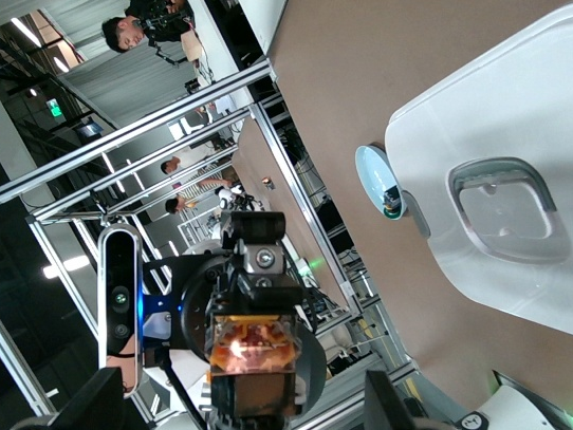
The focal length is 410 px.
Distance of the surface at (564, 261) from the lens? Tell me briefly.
About 0.309 metres from the camera.
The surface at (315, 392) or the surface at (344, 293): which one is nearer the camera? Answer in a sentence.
The closer one is the surface at (315, 392).
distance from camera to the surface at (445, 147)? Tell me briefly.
Estimated at 0.381 metres.
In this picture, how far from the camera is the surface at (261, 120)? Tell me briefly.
About 2.090 metres from the camera.
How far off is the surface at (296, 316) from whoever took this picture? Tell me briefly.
Roughly 0.172 metres from the viewpoint.
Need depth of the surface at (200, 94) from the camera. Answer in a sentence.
It's 1.348 metres away.
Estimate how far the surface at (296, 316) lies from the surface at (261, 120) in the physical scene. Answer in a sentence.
I'd say 1.991 metres.
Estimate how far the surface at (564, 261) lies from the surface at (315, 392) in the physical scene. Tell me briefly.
Approximately 0.210 metres.
